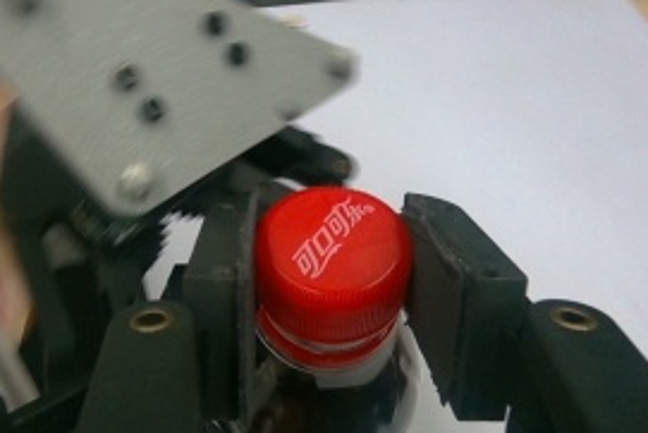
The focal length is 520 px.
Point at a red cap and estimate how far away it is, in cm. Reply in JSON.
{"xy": [331, 257], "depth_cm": 9.1}
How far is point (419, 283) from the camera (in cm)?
9.2
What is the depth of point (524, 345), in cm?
7.0
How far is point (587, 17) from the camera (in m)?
0.504
